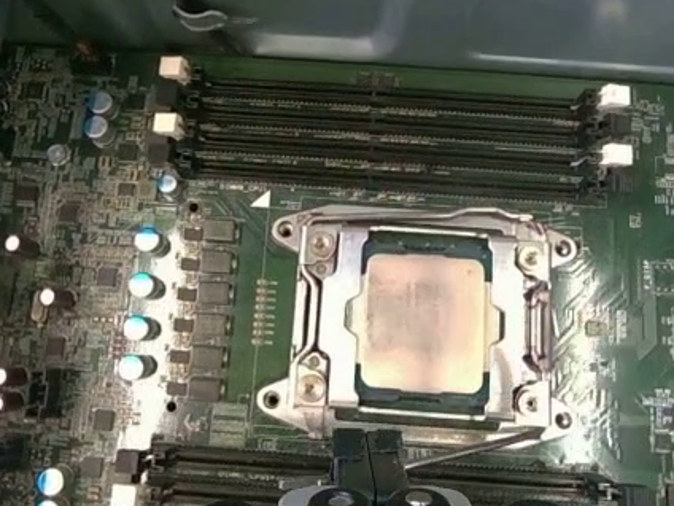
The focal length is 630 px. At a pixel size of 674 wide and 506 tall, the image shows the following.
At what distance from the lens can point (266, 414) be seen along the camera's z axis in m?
0.206

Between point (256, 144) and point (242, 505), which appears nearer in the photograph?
point (242, 505)

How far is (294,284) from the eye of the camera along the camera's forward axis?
0.212 meters

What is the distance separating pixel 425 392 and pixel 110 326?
0.342 feet

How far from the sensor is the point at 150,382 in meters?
0.207

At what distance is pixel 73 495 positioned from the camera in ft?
0.658

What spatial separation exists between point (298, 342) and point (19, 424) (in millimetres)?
94

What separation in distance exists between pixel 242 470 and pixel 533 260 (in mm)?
115

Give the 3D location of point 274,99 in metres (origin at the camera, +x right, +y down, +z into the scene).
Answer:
(-0.022, -0.054, 0.220)

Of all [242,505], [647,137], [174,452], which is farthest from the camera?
[647,137]

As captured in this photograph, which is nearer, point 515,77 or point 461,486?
point 461,486

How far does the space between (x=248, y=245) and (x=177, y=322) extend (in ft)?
0.112

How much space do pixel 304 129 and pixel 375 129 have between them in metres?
0.025

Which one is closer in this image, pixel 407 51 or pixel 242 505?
pixel 242 505

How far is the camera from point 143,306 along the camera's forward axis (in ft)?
0.686

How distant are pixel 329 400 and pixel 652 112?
15.1 cm

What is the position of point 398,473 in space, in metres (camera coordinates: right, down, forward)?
(0.013, 0.046, 0.134)

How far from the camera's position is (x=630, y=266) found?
0.705 ft

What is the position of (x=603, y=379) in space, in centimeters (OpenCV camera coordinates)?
(8.7, 4.1, 20.9)

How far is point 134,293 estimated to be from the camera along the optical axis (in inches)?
7.97

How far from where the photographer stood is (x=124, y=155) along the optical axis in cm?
21.7

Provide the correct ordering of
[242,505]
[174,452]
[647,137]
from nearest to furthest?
[242,505] → [174,452] → [647,137]

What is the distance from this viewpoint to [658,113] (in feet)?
0.732
